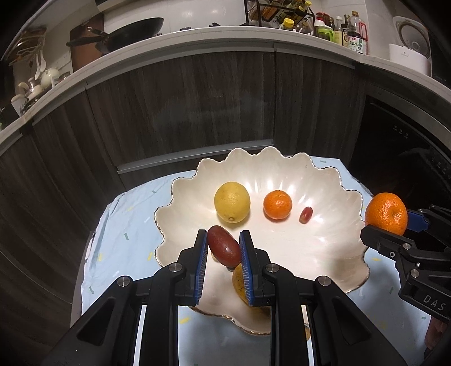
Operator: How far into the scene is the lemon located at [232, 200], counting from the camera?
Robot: It's about 234 mm away.
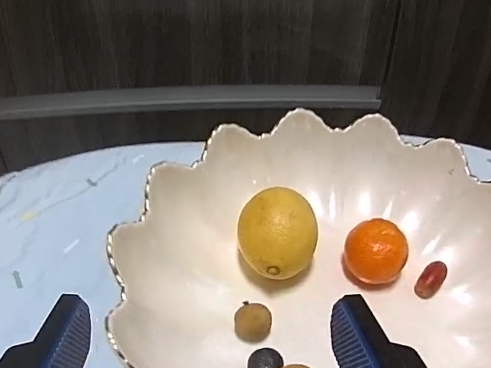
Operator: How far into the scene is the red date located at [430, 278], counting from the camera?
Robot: It's about 283 mm away.
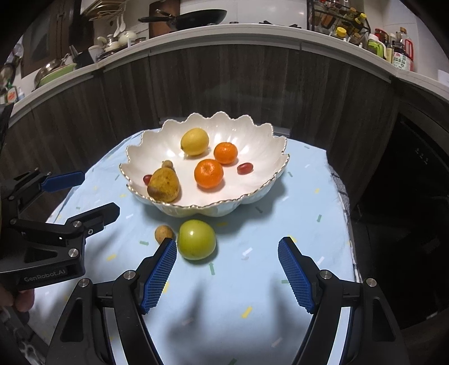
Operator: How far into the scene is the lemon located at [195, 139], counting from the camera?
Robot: It's about 318 mm away.
